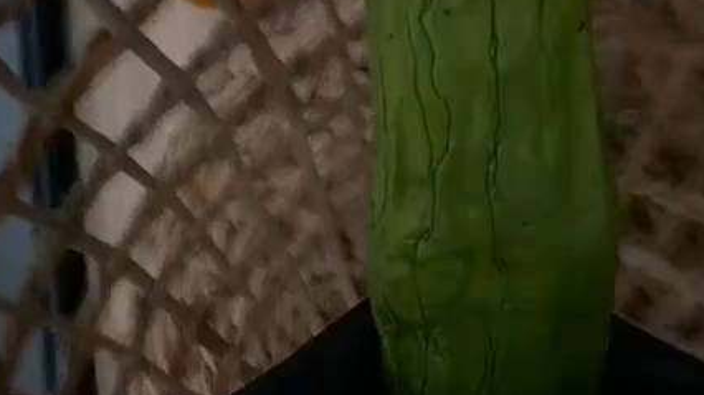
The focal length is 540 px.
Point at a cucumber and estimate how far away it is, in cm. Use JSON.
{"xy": [493, 205], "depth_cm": 7.3}
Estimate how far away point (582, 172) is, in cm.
7.4
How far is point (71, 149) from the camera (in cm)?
31.5
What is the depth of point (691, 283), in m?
0.166
